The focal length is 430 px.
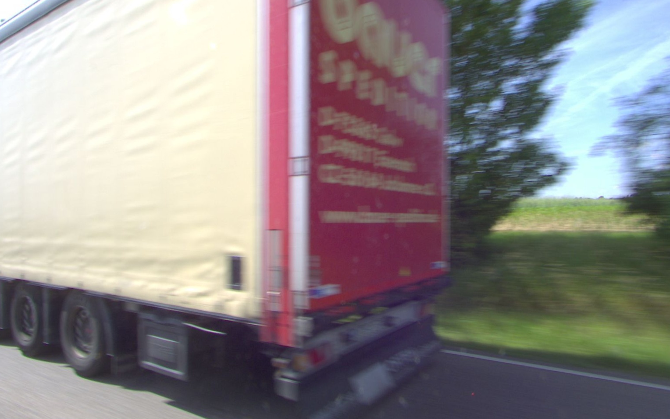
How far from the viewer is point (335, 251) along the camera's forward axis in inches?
99.4

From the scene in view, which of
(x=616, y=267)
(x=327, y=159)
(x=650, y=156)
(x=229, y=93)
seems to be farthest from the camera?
(x=650, y=156)

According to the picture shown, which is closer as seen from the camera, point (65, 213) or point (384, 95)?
point (384, 95)

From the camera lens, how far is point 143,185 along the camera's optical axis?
3685mm

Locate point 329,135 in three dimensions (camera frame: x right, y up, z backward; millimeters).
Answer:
(-32, 422, -2583)

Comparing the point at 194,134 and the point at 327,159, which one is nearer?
the point at 327,159

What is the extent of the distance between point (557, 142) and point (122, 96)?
7.22 metres

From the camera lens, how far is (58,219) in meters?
4.57

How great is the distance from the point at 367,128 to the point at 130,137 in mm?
2320

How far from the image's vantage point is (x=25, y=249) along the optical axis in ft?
16.5

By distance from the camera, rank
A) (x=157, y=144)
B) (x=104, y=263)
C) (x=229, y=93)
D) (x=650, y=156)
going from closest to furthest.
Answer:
1. (x=229, y=93)
2. (x=157, y=144)
3. (x=104, y=263)
4. (x=650, y=156)

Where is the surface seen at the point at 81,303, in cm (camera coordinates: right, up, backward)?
(-274, -98, -469)

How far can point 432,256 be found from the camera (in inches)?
143

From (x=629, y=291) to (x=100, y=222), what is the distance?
22.7ft

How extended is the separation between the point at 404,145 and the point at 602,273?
5.28 metres

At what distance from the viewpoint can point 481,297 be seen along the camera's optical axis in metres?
7.27

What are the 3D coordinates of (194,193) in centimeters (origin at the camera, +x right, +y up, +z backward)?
(-107, 12, -331)

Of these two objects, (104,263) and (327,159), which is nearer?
(327,159)

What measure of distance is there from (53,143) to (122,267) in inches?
71.3

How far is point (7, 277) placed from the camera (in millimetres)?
5478

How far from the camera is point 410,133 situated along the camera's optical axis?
326 cm

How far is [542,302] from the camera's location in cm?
682

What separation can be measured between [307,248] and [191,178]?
1232mm
